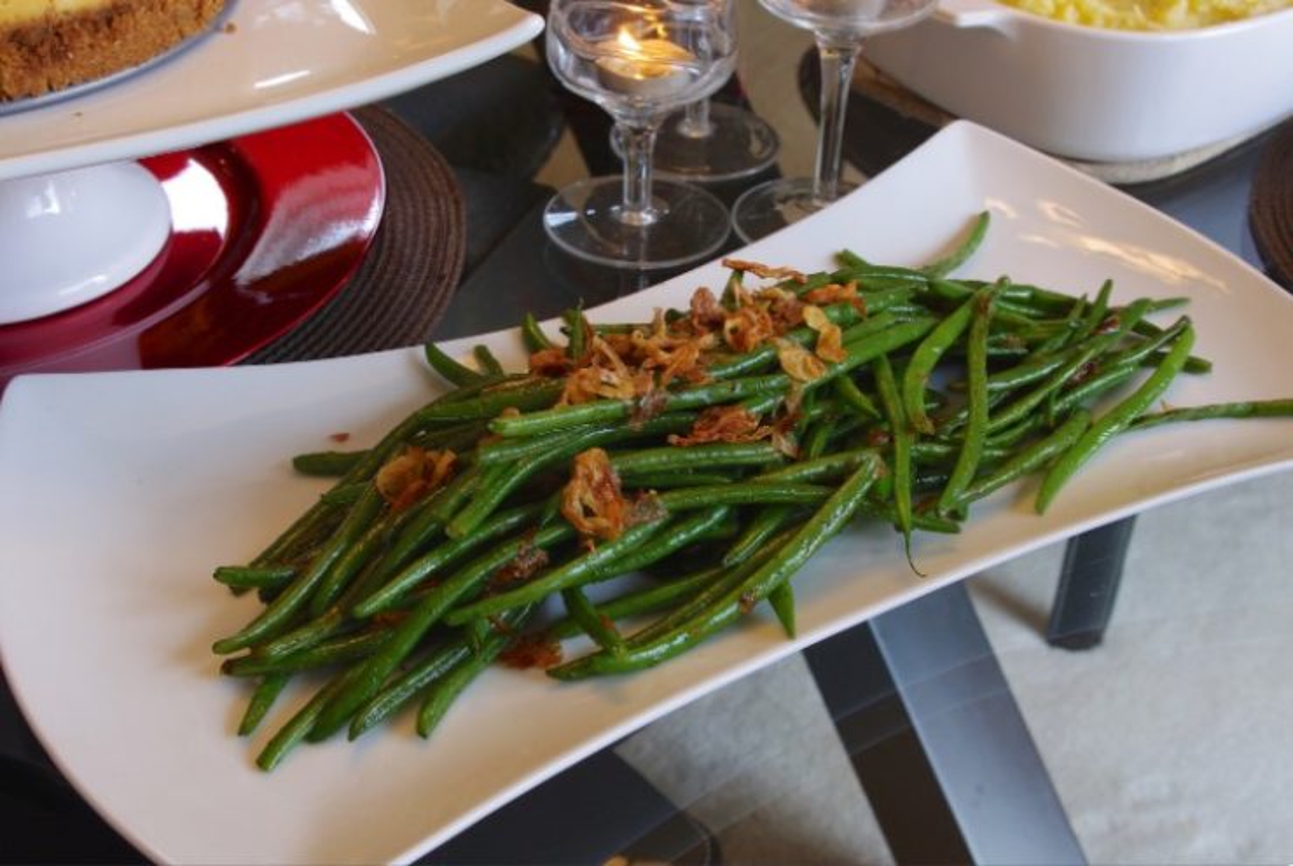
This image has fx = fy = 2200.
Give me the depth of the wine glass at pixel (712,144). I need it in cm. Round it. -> 99 cm.
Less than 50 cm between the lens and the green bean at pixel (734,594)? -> No.
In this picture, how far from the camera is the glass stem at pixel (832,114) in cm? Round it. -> 93 cm.
